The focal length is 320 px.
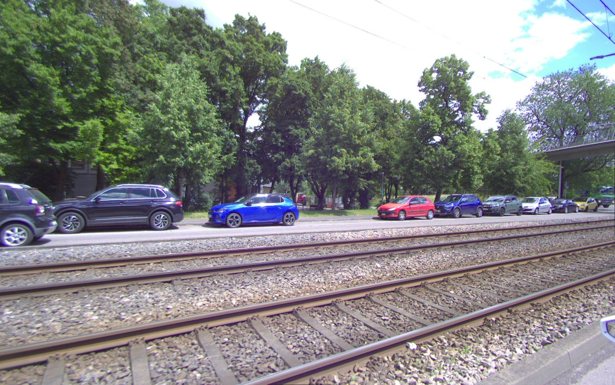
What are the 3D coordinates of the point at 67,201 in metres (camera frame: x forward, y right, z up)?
(8.08, -6.21, -0.17)

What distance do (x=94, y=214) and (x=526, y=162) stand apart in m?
37.3

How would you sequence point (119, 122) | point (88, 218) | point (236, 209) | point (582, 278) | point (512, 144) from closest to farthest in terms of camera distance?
1. point (582, 278)
2. point (88, 218)
3. point (236, 209)
4. point (119, 122)
5. point (512, 144)

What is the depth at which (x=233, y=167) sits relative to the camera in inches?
1070

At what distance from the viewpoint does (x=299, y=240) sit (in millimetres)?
9319

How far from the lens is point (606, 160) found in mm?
42027

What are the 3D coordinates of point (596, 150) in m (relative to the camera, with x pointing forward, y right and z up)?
(34.46, 31.32, 4.68)

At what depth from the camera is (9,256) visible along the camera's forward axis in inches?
244

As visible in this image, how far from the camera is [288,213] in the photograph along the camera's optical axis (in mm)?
14394

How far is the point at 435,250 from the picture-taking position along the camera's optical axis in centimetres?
846

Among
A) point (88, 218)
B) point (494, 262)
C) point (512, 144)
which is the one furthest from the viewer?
point (512, 144)

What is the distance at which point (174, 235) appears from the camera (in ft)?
32.2

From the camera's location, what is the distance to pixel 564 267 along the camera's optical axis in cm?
724

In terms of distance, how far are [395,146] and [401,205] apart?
10.9 metres

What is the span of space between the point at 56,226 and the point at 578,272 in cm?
1225

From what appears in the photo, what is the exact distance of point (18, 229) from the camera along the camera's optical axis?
7.57 meters

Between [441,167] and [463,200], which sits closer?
[463,200]

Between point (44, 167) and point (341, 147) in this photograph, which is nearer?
point (341, 147)

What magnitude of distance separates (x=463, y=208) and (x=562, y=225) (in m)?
5.58

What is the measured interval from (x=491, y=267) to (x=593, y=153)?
1579 inches

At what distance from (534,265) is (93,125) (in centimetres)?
1897

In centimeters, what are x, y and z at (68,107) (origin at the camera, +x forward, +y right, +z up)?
(1656, -1271, 440)

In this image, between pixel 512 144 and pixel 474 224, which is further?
pixel 512 144
